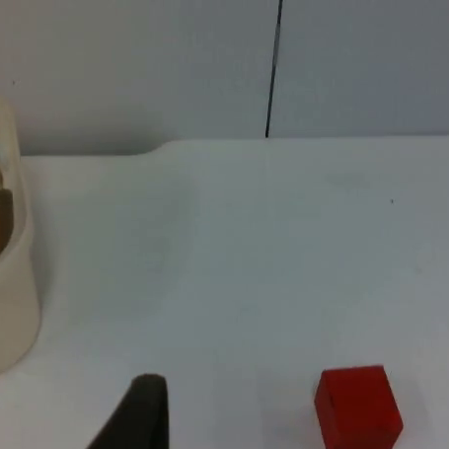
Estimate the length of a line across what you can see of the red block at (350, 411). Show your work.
Physical size ~ 6.7 cm
Endpoints: (317, 416), (397, 406)
Size in pixels = sqrt((397 - 317)**2 + (416 - 406)**2) = 81 px
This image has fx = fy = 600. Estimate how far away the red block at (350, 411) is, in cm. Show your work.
Depth = focal length * physical size / size in pixels = 600 * 6.7 / 81 = 49.6 cm
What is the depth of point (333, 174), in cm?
71.3
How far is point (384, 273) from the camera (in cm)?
60.9
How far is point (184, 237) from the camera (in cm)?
64.5
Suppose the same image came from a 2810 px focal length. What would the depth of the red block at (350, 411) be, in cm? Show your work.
Depth = focal length * physical size / size in pixels = 2810 * 6.7 / 81 = 232.4 cm
